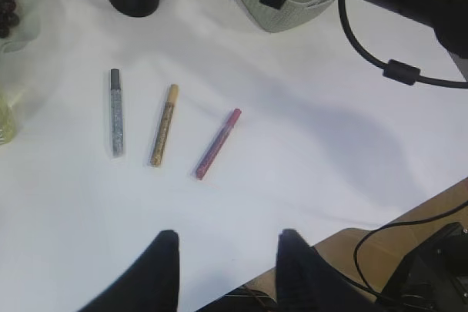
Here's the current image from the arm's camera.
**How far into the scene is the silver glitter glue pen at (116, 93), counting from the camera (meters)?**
0.526

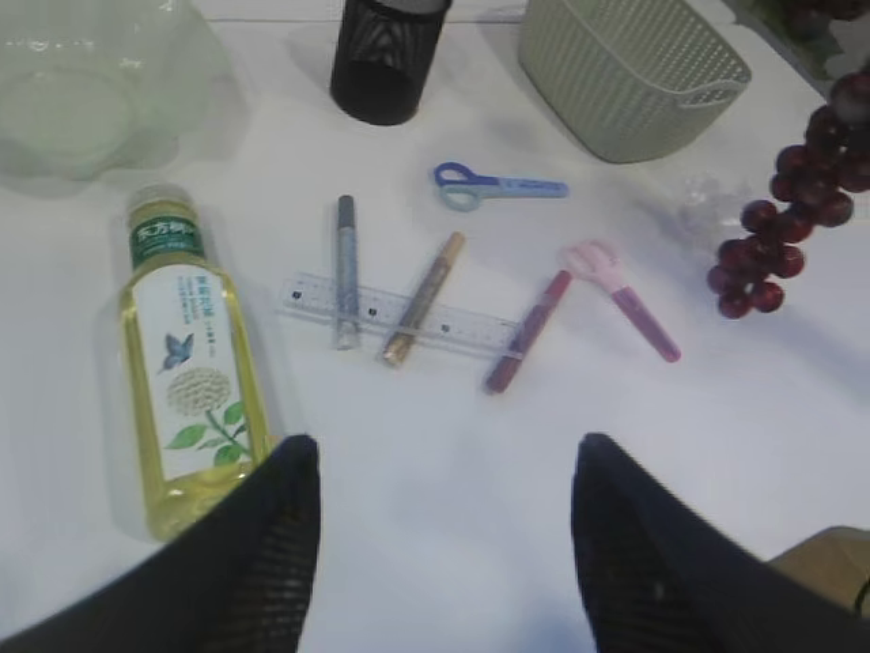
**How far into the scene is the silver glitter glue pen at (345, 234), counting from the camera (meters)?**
0.474

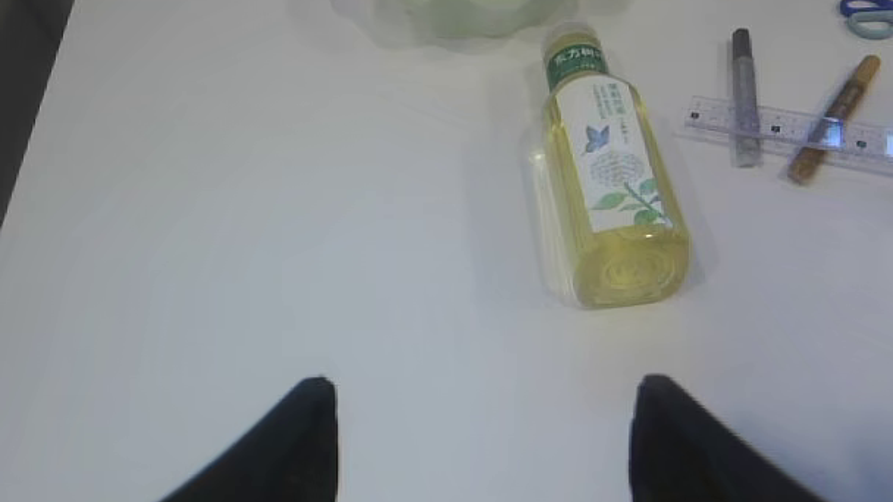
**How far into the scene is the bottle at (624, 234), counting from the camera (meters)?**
0.367

